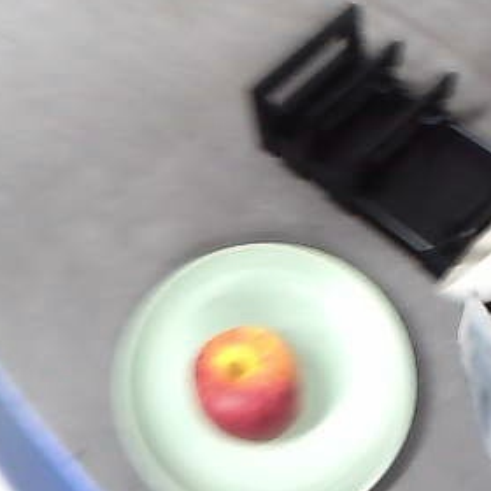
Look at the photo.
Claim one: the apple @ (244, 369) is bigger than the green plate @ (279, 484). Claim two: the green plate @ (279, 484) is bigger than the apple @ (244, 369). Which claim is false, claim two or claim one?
claim one
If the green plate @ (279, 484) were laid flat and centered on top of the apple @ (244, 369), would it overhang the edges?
yes
